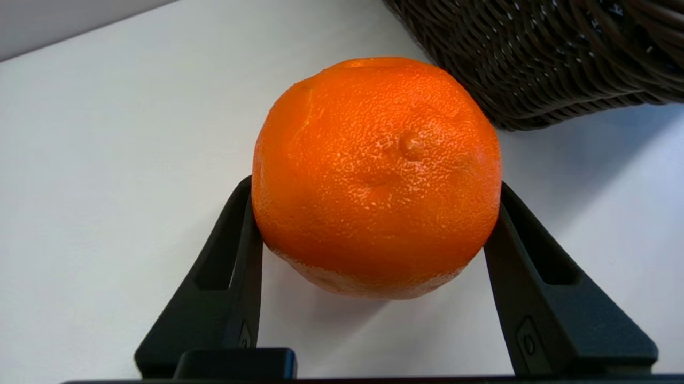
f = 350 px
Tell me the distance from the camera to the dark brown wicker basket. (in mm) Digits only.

138

